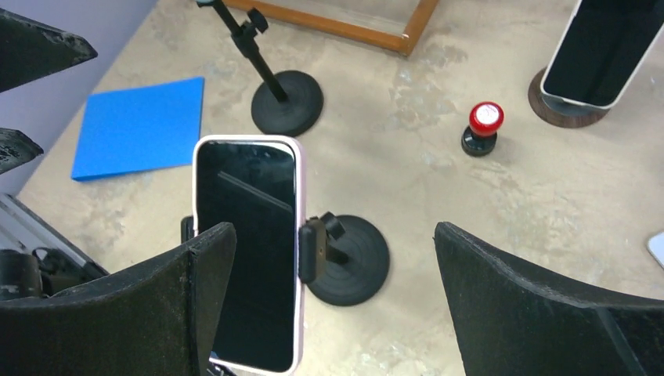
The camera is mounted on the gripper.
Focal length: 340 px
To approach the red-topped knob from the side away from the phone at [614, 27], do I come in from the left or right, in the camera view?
left
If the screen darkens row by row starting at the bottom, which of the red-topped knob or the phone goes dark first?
the red-topped knob
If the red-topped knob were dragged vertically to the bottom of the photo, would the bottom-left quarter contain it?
no
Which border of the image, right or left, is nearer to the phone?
right
